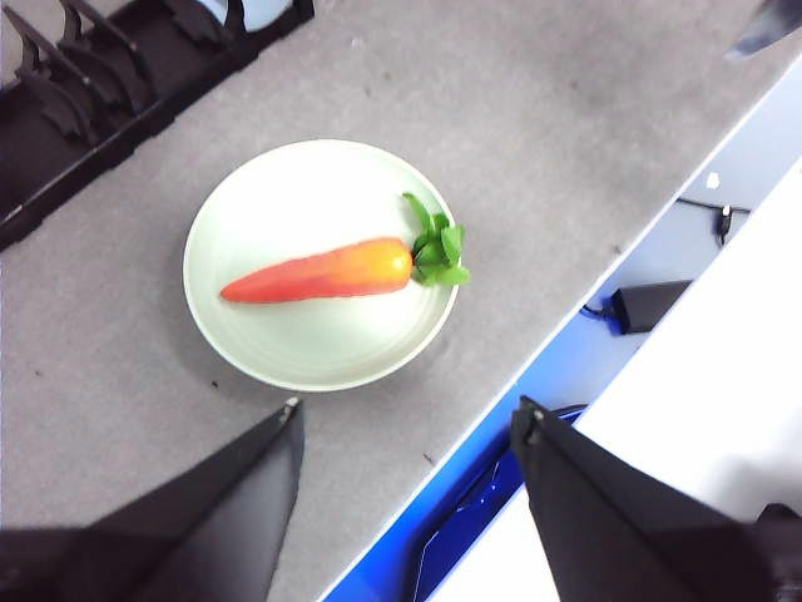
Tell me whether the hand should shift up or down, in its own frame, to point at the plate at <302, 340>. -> down
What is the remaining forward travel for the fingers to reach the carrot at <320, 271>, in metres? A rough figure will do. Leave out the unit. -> 0.28
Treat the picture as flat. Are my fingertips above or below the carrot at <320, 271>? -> Below.
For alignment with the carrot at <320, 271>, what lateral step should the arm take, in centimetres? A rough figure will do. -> left 7
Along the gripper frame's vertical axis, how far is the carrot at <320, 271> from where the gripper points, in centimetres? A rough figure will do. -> down 5
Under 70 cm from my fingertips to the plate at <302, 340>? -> Yes.
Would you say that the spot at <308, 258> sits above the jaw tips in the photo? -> Yes.
